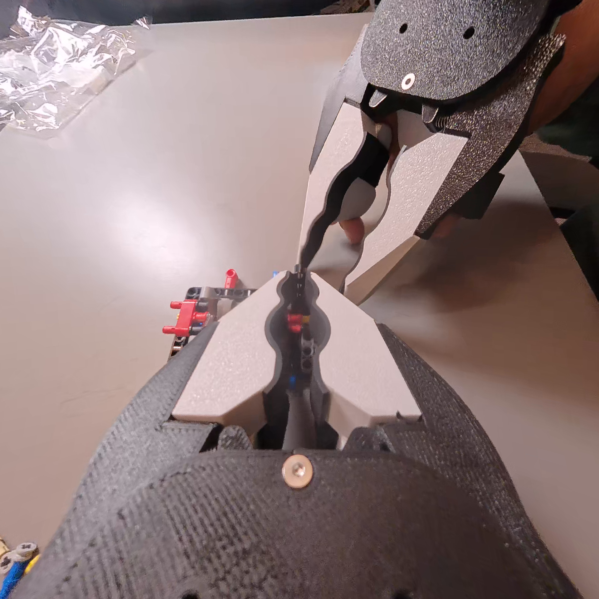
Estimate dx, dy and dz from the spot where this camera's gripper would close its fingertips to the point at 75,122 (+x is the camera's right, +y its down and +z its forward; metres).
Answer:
(-0.266, -0.196, 0.146)

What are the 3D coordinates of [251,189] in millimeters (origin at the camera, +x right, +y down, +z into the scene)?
(-44, -102, 233)

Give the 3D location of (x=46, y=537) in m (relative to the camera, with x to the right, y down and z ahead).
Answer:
(-0.126, 0.119, 0.125)

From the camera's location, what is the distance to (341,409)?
0.223 ft

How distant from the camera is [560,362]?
0.15 m

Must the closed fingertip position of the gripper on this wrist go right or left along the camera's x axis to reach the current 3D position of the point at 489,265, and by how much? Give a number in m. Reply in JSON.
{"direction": "right", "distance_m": 0.140}

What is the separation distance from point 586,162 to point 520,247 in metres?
0.27

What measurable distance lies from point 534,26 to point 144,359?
0.24 metres

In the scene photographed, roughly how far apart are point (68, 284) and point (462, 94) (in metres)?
0.27

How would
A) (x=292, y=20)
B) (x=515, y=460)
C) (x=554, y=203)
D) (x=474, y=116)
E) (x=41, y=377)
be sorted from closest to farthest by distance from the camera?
(x=474, y=116) < (x=515, y=460) < (x=41, y=377) < (x=554, y=203) < (x=292, y=20)

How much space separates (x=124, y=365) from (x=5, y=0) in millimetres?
573

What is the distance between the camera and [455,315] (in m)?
0.17

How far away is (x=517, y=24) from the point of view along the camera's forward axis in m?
0.09

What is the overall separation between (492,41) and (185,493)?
163 mm

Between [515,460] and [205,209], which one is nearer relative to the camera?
[515,460]

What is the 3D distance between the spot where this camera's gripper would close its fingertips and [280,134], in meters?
0.20

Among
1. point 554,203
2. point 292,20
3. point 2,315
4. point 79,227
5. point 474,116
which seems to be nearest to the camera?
point 474,116

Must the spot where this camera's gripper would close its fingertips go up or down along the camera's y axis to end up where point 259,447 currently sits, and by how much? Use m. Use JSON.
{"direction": "down", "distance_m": 0.096}

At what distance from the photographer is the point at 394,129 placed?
145 mm

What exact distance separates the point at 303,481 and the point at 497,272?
0.20m

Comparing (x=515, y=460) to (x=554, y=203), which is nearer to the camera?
(x=515, y=460)

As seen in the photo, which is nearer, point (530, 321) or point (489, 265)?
point (530, 321)

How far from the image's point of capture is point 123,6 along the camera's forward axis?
1.379ft

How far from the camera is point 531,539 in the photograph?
0.04m

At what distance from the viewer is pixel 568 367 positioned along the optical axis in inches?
5.91

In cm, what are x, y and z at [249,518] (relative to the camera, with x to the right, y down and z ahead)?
(-0.9, 3.8, 4.4)

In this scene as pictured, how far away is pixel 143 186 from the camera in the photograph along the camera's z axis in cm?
24.3
